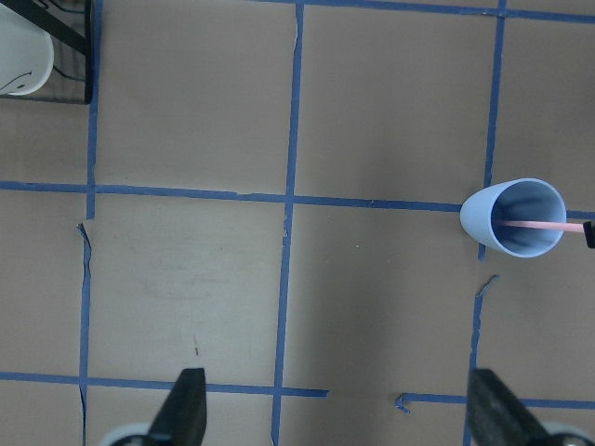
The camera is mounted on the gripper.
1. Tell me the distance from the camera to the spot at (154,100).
51.9 centimeters
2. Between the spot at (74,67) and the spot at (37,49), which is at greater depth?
the spot at (74,67)
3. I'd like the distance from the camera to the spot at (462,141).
52.5 centimeters
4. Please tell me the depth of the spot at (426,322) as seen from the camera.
53.5 centimeters
